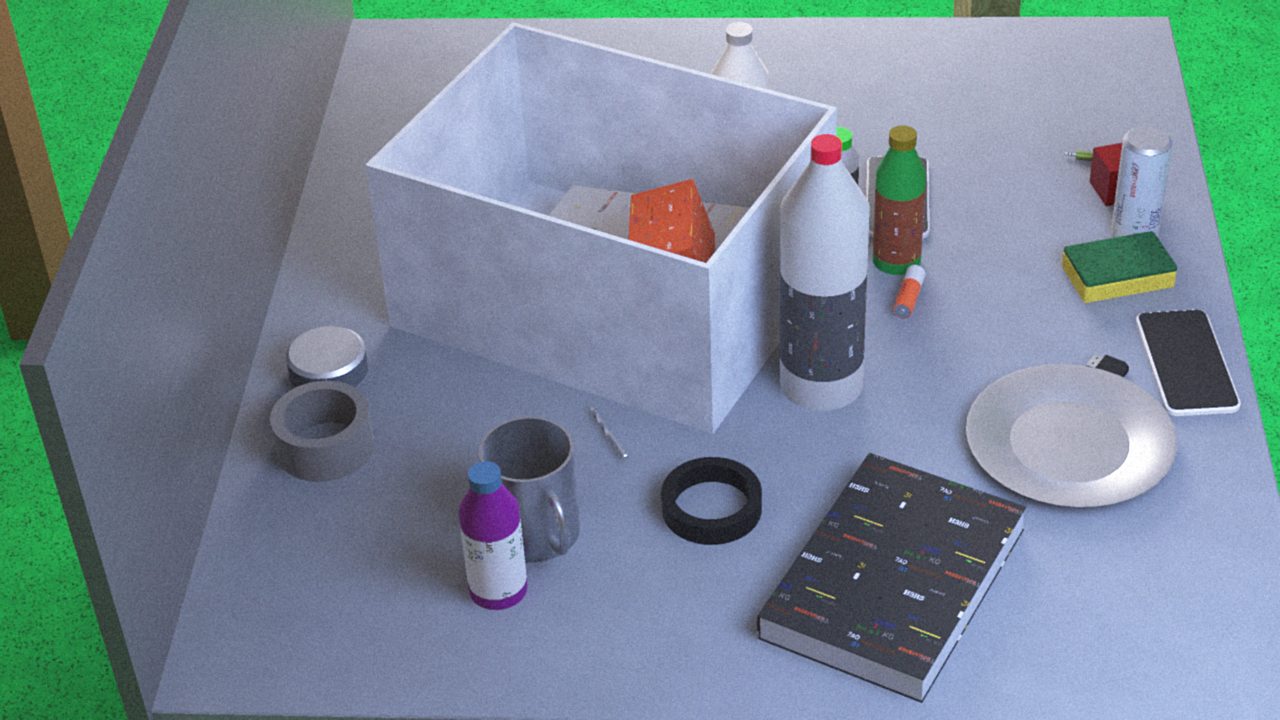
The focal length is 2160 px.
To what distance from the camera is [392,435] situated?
2258mm

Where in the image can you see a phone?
(1187, 363)

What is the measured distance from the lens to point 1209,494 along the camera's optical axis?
2.146 m

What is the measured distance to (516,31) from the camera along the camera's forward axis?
2.439 metres

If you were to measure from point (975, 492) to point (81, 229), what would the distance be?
88.4 centimetres

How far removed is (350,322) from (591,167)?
341 mm

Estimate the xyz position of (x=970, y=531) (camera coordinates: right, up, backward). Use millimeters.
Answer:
(317, -165, -2076)

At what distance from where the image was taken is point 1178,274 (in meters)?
2.404

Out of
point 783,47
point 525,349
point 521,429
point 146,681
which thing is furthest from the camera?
point 783,47

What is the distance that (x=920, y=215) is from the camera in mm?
2380

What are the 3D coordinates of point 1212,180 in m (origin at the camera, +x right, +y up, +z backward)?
(0.974, 0.305, -3.677)

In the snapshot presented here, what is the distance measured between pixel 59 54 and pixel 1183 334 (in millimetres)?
2531

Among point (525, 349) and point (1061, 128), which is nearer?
point (525, 349)

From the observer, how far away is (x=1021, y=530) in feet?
6.943

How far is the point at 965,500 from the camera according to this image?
2107 millimetres

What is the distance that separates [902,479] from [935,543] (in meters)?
0.091

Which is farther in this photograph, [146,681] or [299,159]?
[299,159]

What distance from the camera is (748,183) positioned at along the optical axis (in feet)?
7.903
